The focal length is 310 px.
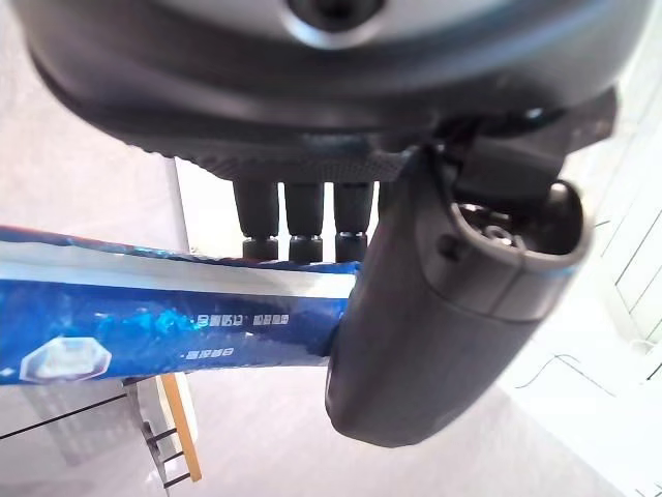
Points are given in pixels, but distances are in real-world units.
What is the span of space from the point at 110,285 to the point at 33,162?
0.35 metres

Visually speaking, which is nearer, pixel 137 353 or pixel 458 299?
pixel 458 299

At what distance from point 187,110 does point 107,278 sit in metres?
0.06

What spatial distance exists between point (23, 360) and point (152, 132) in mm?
63

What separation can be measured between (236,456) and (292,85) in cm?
80.9

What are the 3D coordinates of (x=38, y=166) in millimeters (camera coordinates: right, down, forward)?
(-297, -94, 310)

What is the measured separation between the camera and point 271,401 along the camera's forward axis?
664 mm

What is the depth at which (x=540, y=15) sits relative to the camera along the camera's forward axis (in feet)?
0.12

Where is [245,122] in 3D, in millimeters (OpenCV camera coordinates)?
(-14, -21, 48)

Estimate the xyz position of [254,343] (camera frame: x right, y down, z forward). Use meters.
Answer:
(-0.024, 0.026, 0.096)

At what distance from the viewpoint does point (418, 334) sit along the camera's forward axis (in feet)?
0.20

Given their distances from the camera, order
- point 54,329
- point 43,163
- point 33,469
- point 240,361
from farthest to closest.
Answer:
point 33,469 → point 43,163 → point 240,361 → point 54,329

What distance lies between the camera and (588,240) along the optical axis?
0.05 meters

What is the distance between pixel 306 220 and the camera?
5.09 inches

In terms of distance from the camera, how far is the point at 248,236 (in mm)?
131

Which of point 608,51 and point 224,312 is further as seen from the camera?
point 224,312

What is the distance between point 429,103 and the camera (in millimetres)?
44

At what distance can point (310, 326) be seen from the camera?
102 mm

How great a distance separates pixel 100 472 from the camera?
0.53m

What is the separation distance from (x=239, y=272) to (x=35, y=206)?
0.37 metres

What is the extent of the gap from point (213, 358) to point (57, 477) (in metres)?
0.66

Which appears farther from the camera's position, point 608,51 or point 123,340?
point 123,340

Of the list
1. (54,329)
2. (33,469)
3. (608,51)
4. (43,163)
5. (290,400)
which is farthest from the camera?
(290,400)
